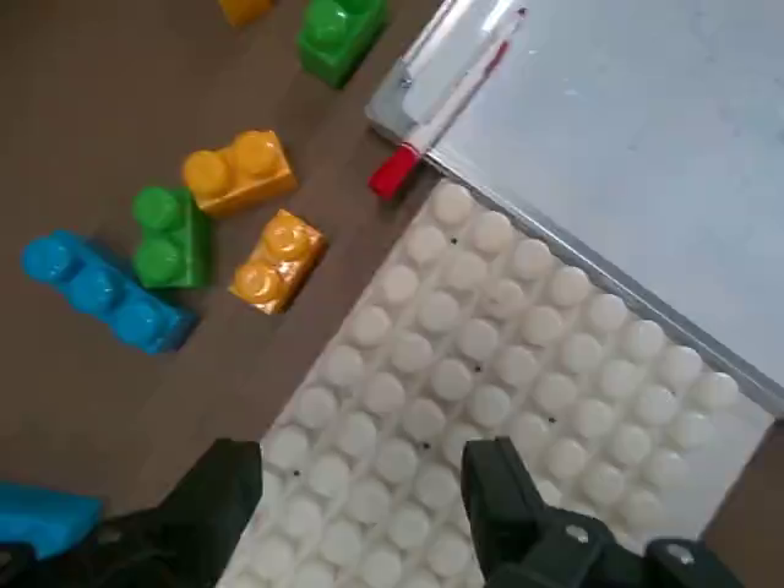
Scanning the image right to left, which of the green block at (173, 251) or the white baseplate would the arm reach last? Format: JSON
Answer: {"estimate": "the green block"}
Taking error as where the robot ended minus where it should be, in image x increasing rightward: if it should be at the blue block at (61, 260) but ended at the white baseplate, is the error positive or negative? Format: JSON
Answer: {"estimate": "positive"}
Viewed in portrait after an anticlockwise quarter-turn, does the blue block at (61, 260) lie toward the bottom or top? Format: JSON
Answer: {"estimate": "bottom"}
If every pixel's x were replaced by width minus x, which side would the green block at (173, 251) land on, right or left? Format: JSON
Answer: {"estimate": "right"}
